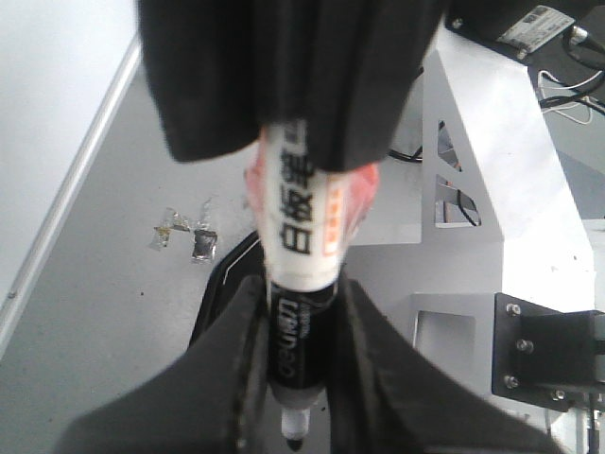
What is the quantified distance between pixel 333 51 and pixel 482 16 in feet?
1.324

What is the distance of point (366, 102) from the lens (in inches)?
2.59

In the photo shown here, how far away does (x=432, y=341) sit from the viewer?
0.493 meters

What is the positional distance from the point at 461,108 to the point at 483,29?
70 millimetres

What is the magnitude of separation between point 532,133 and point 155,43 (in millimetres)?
468

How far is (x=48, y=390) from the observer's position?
0.885 m

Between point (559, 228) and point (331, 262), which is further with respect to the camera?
point (559, 228)

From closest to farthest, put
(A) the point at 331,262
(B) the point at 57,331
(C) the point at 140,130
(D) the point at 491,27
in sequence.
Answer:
(A) the point at 331,262, (D) the point at 491,27, (B) the point at 57,331, (C) the point at 140,130

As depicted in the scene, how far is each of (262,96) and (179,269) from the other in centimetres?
100.3

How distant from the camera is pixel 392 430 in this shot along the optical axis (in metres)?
0.063

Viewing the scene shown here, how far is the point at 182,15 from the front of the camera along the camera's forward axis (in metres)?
0.066

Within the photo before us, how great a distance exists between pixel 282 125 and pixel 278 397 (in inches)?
3.01

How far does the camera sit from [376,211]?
128.3 cm

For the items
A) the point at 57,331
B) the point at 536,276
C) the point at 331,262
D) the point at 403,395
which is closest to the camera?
the point at 403,395

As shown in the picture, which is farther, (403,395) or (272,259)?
(272,259)

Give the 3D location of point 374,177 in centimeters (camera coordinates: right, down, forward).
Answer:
(1.6, -0.7, 10.5)

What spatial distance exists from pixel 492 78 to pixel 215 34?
421 mm

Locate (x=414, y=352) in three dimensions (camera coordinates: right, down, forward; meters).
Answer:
(0.021, 0.027, 0.086)

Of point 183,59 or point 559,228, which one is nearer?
point 183,59

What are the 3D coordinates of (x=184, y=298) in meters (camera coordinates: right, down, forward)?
(-0.260, 0.202, 1.019)

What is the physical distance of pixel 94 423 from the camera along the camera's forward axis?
57mm

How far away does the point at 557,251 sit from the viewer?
0.511m

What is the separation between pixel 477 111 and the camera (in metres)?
0.436
